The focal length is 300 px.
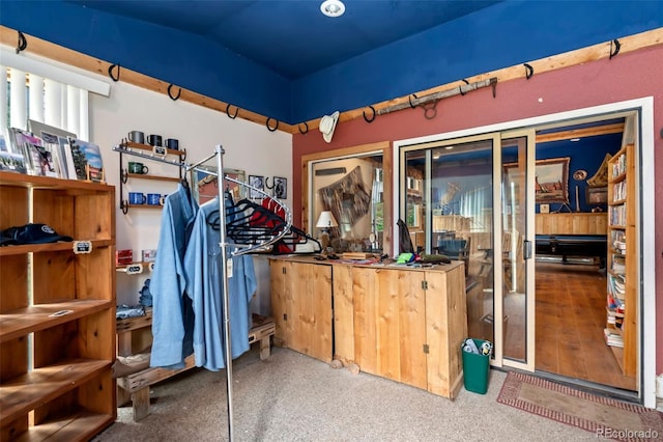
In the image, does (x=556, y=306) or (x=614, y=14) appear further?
(x=556, y=306)

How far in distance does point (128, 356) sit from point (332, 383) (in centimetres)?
155

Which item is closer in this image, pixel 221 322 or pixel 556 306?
pixel 221 322

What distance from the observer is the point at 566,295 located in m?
4.88

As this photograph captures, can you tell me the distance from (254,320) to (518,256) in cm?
257

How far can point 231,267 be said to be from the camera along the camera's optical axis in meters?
1.61

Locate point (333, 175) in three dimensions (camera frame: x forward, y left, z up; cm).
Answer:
(371, -2, 56)

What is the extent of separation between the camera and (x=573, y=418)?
6.48 feet

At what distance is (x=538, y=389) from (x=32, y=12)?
15.0 feet

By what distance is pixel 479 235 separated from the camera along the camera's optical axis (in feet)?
9.27

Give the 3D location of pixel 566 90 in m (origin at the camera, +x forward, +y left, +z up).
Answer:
(2.33, -1.83, 1.02)

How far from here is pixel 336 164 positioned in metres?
3.68

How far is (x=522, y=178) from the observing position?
2.62 m

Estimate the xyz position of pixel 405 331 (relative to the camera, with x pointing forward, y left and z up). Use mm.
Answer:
(2391, -594, -885)

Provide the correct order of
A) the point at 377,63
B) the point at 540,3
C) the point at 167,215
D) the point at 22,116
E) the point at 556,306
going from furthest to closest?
the point at 556,306 → the point at 377,63 → the point at 540,3 → the point at 22,116 → the point at 167,215

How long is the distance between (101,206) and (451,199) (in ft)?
9.47

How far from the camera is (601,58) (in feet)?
7.21

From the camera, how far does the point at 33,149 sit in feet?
5.47

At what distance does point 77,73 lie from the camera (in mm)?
2184

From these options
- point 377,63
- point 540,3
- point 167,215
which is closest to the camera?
point 167,215

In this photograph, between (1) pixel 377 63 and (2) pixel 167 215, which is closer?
(2) pixel 167 215

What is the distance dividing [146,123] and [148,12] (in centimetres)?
89

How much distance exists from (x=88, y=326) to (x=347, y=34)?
3307mm
